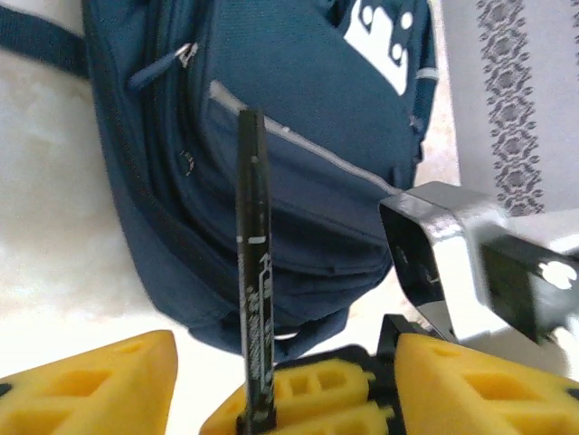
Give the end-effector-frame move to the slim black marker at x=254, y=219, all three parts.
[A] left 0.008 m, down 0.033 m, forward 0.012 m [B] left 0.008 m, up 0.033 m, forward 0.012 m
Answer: [B]
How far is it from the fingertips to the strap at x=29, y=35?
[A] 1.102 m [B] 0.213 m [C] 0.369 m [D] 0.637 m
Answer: [B]
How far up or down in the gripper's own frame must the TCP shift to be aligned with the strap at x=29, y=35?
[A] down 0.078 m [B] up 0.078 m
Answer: [B]
